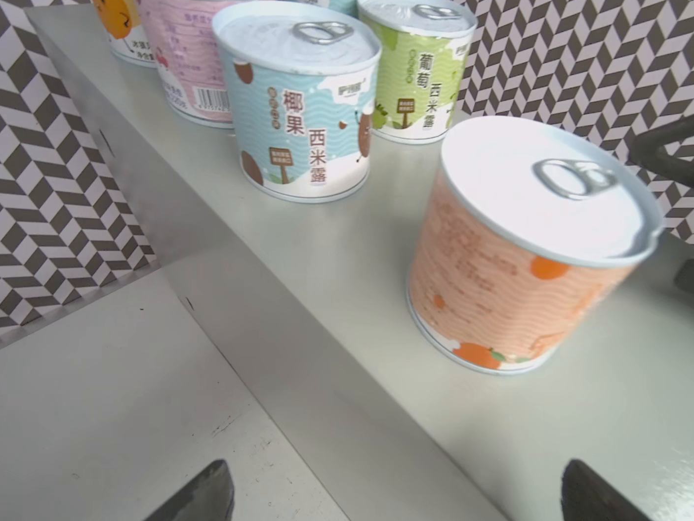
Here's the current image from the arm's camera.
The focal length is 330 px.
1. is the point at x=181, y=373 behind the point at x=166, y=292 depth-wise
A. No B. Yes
A.
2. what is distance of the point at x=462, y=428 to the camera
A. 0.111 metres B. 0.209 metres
A.
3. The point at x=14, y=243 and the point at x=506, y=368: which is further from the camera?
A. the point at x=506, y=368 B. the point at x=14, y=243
B.
